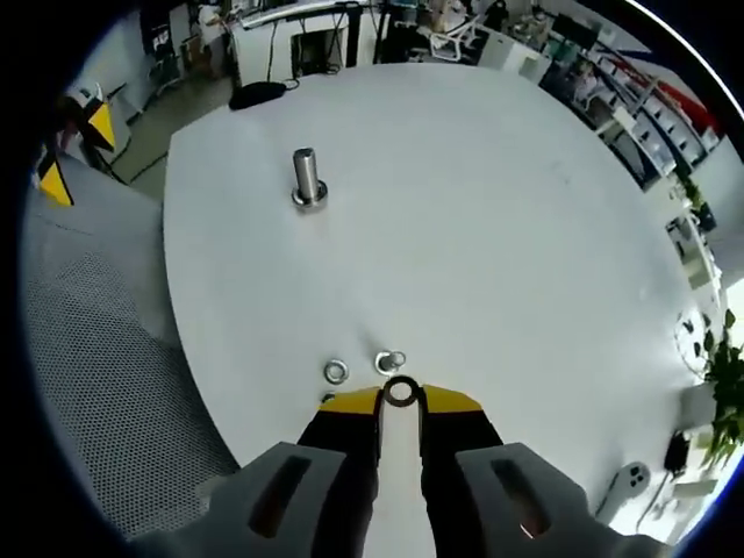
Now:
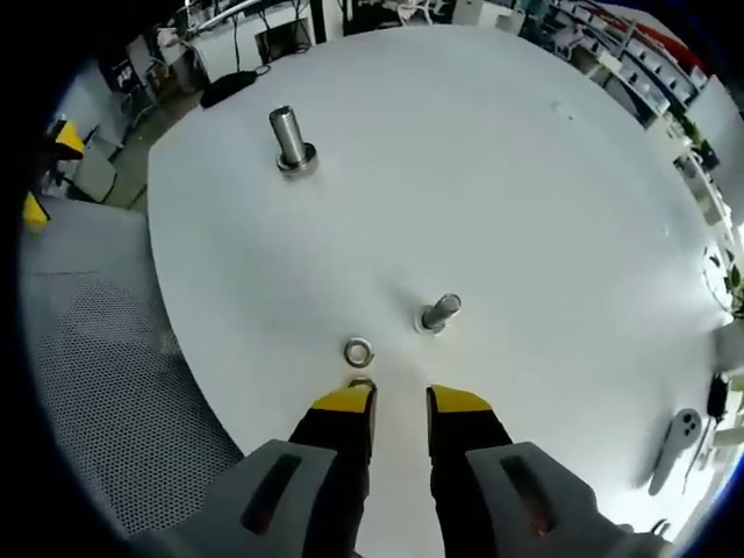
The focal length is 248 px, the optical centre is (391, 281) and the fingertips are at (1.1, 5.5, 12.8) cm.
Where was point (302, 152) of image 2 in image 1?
[315, 190]
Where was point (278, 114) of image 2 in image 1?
[301, 154]
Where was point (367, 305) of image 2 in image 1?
[348, 336]
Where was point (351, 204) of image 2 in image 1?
[350, 246]
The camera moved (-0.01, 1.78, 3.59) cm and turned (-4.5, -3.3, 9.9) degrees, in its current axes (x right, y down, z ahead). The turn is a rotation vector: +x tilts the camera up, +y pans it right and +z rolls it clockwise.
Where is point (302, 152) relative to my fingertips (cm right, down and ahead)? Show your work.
Match in image 1: (315, 190)
Lens distortion: too large to triangulate
Depth by eye ≈ 17.8 cm
Right of the camera ≈ -7.4 cm
Down from the camera ≈ -10.9 cm
Offset = (right, down, depth) − fingertips = (-7.4, -10.9, 17.8) − (1.1, 5.5, 12.8) = (-8.5, -16.4, 5.0) cm
Would closing now pinch that exact spot? no
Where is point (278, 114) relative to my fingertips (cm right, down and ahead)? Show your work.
Match in image 1: (301, 154)
Lens distortion: too large to triangulate
Depth by eye ≈ 13.6 cm
Right of the camera ≈ -8.3 cm
Down from the camera ≈ -12.2 cm
Offset = (right, down, depth) − fingertips = (-8.3, -12.2, 13.6) − (1.1, 5.5, 12.8) = (-9.4, -17.7, 0.8) cm
Would closing now pinch that exact spot? no
